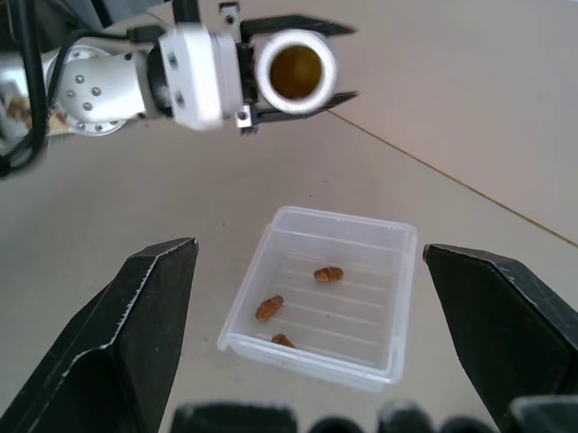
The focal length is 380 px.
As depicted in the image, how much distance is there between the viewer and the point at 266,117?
0.241 m

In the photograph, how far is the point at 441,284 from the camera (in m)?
0.097

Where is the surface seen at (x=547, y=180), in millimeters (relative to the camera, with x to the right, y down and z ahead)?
(229, -32, 335)

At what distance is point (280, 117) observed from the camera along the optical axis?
9.57 inches

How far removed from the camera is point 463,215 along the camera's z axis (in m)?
0.319

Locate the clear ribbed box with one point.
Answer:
[362, 235]

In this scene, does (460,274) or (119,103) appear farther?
(119,103)

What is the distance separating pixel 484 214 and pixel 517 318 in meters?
0.278

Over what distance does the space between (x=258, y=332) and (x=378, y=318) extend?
0.084m

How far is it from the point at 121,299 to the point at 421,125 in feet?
1.282

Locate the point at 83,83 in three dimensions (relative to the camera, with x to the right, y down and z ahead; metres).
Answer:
(-0.126, -0.082, 0.225)

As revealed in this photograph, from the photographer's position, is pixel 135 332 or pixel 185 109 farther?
pixel 185 109

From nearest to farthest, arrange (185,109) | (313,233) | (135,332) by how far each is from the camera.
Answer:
1. (135,332)
2. (185,109)
3. (313,233)

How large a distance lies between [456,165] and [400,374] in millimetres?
213

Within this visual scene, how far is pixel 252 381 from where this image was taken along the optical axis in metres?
0.243

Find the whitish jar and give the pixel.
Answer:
(295, 71)

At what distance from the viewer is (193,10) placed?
211mm

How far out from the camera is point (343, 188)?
351 millimetres

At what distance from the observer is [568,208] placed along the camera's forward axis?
1.029 feet
